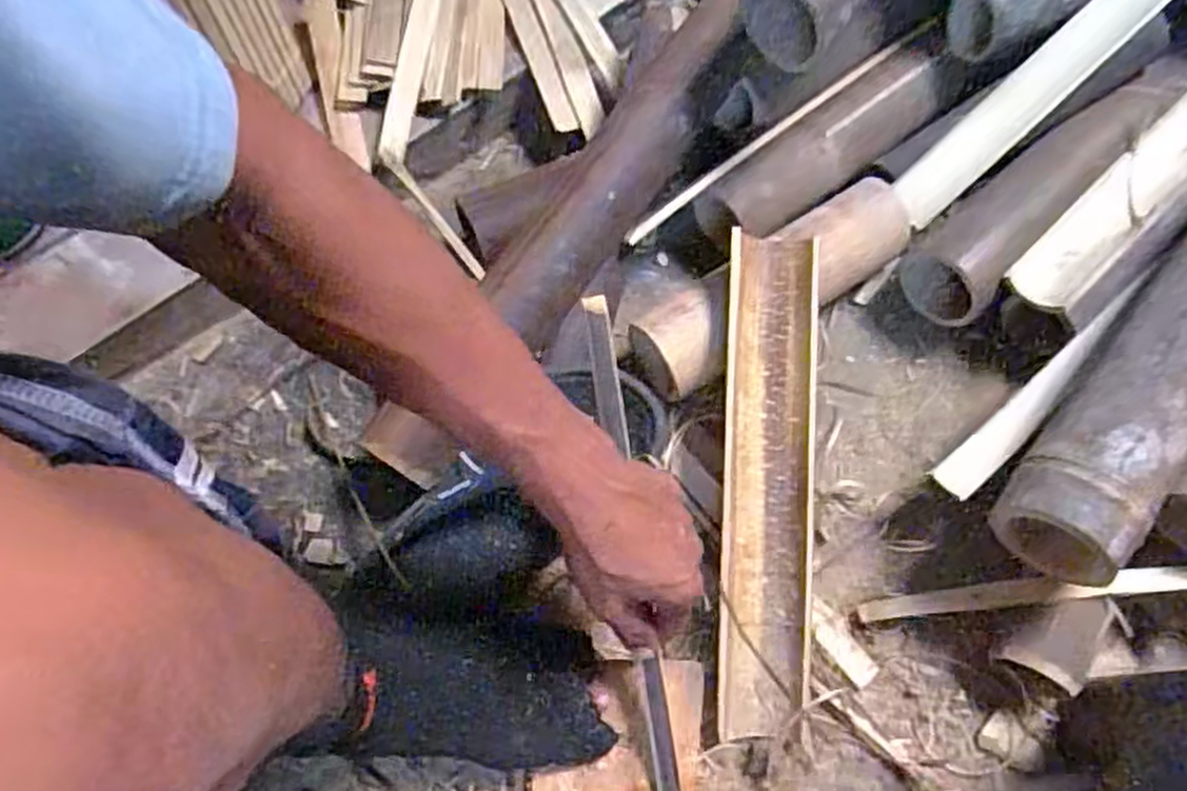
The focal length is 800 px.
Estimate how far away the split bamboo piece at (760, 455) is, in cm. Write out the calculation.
Opposite edges: (775, 238), (760, 741)
Real span ≈ 37.5 cm
Span in pixels = √((775 - 760)² + (741 - 238)²) = 503 px
Depth = focal length · real span / span in pixels = 800 · 37.5 / 503 = 59.6 cm
